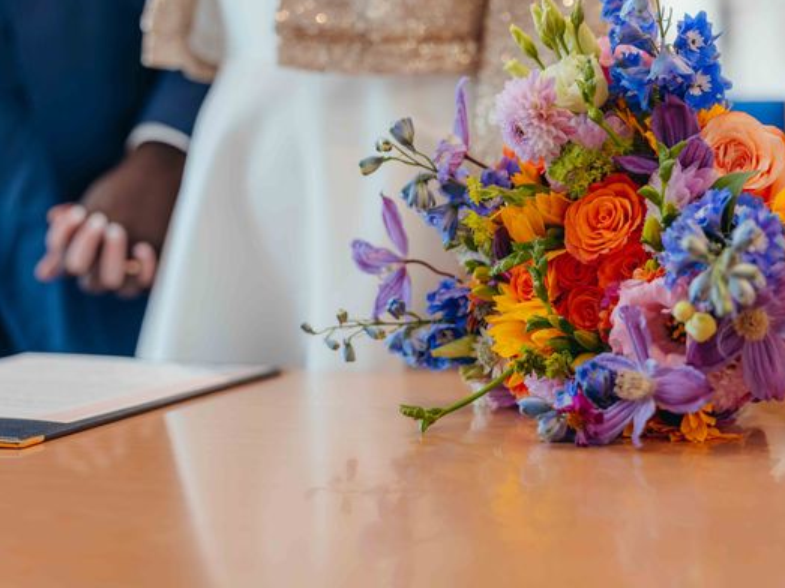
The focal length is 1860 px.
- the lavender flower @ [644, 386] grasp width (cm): 8
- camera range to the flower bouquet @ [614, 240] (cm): 115
